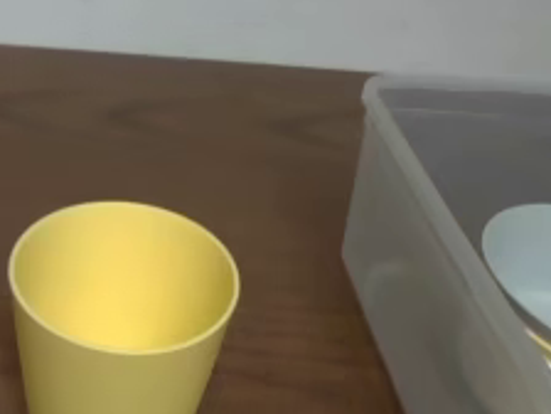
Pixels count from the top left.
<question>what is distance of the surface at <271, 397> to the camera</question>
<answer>0.341m</answer>
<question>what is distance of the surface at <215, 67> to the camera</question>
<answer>0.611m</answer>
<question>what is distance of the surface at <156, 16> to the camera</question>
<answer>0.588m</answer>
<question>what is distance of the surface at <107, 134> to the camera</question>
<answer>0.498m</answer>
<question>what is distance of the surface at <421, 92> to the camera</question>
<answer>0.390m</answer>
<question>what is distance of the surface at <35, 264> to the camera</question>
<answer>0.268m</answer>
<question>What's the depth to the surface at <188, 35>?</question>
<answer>0.601m</answer>
